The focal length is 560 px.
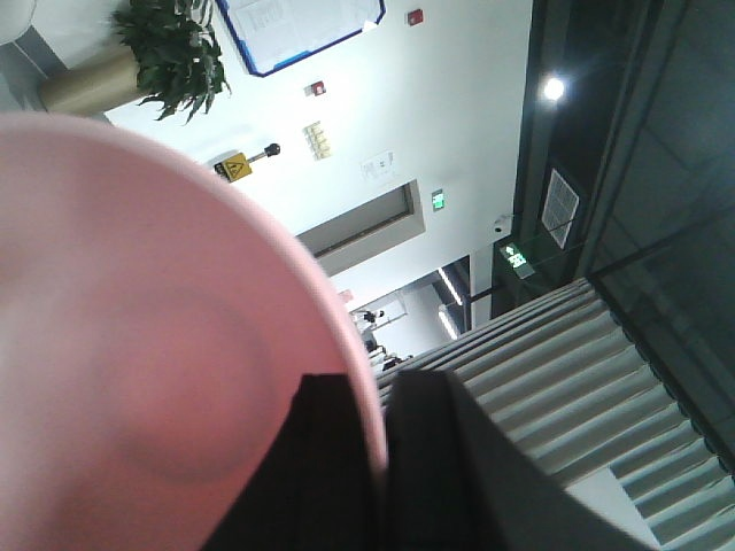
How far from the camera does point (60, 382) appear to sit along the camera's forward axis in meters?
0.154

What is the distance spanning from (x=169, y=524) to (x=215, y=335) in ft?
0.167

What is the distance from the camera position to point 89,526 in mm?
150

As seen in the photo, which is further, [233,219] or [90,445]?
[90,445]

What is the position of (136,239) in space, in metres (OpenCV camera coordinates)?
(-0.056, -0.006, 0.139)

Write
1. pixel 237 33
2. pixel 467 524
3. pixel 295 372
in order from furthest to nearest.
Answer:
pixel 237 33 → pixel 295 372 → pixel 467 524

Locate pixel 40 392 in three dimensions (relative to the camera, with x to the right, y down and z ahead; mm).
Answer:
(-86, 34, 152)

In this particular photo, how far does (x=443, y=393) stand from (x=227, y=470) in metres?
0.079

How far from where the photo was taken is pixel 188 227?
135 mm

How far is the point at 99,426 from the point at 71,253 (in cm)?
5.0

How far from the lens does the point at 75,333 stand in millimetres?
156

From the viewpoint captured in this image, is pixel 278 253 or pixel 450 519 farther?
pixel 278 253

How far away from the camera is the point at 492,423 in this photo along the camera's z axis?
0.093 meters

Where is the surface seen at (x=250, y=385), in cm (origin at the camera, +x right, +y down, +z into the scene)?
(-3.1, 3.4, 15.6)

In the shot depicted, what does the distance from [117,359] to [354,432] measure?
0.092 m

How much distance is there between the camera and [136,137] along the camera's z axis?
0.342ft

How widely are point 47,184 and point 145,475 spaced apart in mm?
85

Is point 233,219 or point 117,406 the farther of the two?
point 117,406

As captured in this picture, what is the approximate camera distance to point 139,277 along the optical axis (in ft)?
0.493

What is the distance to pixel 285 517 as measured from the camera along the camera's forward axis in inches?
3.05

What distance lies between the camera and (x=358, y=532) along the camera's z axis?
7.5cm

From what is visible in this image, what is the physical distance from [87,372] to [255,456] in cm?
5.2

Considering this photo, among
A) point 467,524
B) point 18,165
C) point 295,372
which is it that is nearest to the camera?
point 467,524
